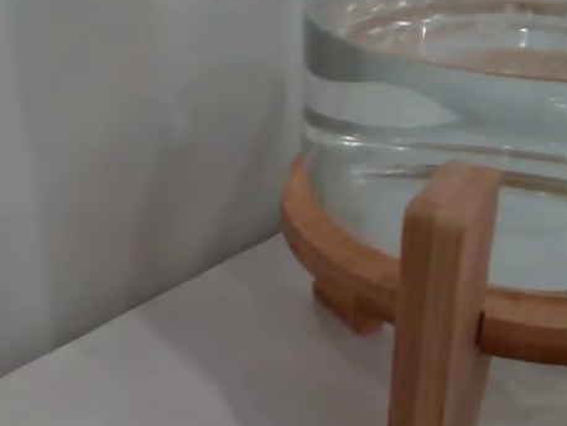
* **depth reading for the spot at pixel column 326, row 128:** 233 mm
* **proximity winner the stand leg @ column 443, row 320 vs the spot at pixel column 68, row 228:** the stand leg @ column 443, row 320
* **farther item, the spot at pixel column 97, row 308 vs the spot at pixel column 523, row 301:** the spot at pixel column 97, row 308
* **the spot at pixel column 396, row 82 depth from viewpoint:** 203 mm
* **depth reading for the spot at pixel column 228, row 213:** 411 mm
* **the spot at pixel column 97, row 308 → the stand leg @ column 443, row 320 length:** 227 mm
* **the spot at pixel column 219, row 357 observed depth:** 337 mm
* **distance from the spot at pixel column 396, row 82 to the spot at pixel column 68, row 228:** 185 mm
